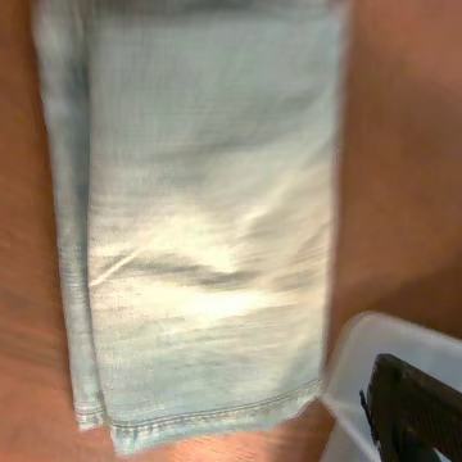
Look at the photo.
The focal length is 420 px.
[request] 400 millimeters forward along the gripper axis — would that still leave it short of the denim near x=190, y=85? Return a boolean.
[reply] False
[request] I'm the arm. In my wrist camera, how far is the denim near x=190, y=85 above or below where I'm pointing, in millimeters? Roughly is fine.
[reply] 45 up
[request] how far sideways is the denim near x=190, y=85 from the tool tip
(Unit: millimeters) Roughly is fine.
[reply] 8 right
